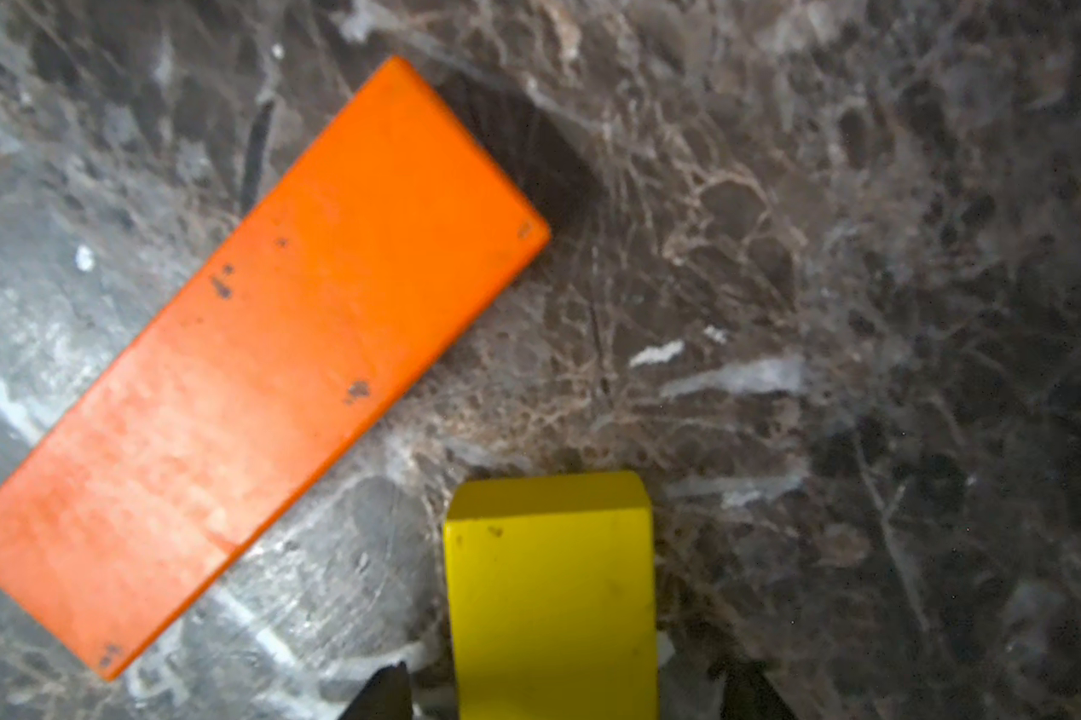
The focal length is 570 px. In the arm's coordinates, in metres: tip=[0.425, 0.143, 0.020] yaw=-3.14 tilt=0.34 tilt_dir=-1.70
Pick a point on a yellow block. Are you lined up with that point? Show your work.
Yellow block: at (548, 543)
Spot straight below the gripper: (558, 695)
Gap right in the picture: about -0.002 m
Gap up in the picture: about 0.029 m
Picture right, in the arm's axes = (cos(yaw), sin(yaw)) = (cos(-3.14), sin(-3.14)) = (-1.000, -0.002)
Picture up, in the arm's axes = (-sin(yaw), cos(yaw)) = (0.002, -1.000)
Move = gap right * picture right + gap up * picture up = -0.002 * (-1.000, -0.002) + 0.029 * (0.002, -1.000) = (0.002, -0.029) m
Goal = tip + move = (0.425, 0.143) + (0.002, -0.029) = (0.427, 0.114) m
Length of the move = sqrt(0.002^2 + (-0.029)^2) = 0.029 m
Lined up (within 0.02 m)? 0.029 >= 0.02, so no
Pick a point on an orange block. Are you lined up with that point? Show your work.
Orange block: at (395, 231)
Spot straight below the gripper: (558, 695)
Gap right in the picture: about -0.023 m
Gap up in the picture: about 0.069 m
Picture right, in the arm's axes = (cos(yaw), sin(yaw)) = (cos(-3.14), sin(-3.14)) = (-1.000, -0.002)
Picture up, in the arm's axes = (-sin(yaw), cos(yaw)) = (0.002, -1.000)
Move = gap right * picture right + gap up * picture up = -0.023 * (-1.000, -0.002) + 0.069 * (0.002, -1.000) = (0.023, -0.069) m
Goal = tip + move = (0.425, 0.143) + (0.023, -0.069) = (0.448, 0.074) m
Length of the move = sqrt(0.023^2 + (-0.069)^2) = 0.073 m
Lined up (within 0.02 m)? 0.073 >= 0.02, so no
